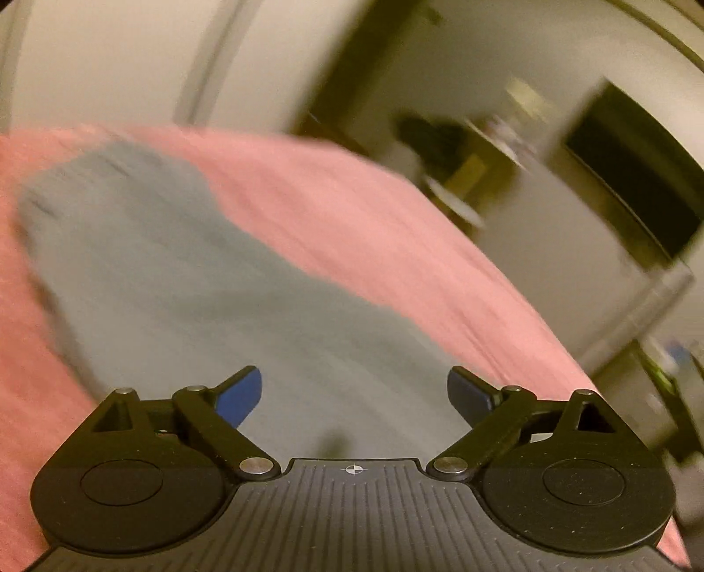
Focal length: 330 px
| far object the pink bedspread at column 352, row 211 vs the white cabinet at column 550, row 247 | white cabinet |
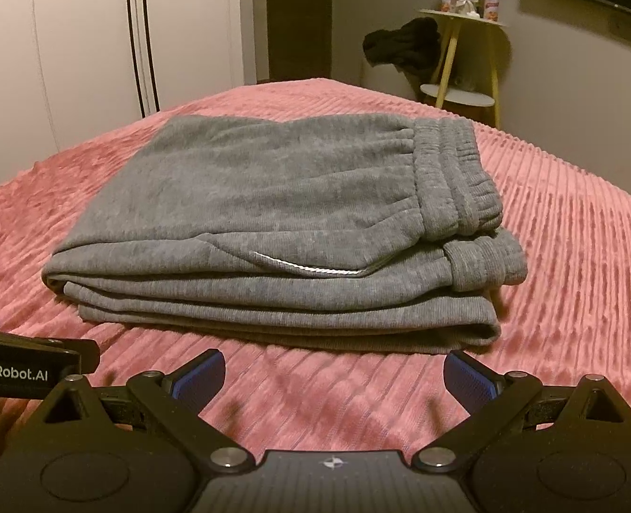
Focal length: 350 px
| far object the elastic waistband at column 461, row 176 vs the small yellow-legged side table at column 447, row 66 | small yellow-legged side table |
